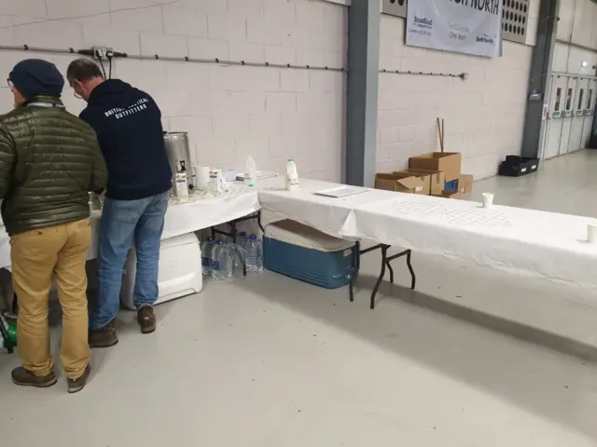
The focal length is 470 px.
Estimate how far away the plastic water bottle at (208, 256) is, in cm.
339.3
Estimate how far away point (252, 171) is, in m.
3.217
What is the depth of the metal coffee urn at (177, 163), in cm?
297.9
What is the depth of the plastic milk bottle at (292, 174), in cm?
309.2
